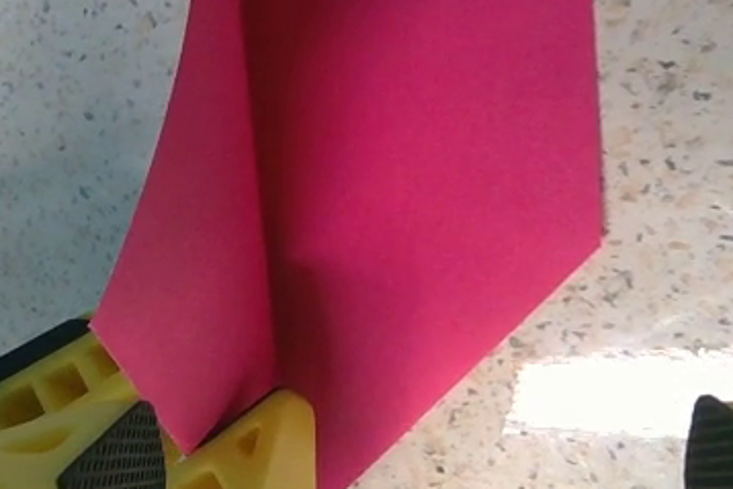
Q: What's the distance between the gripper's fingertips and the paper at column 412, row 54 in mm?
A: 95 mm
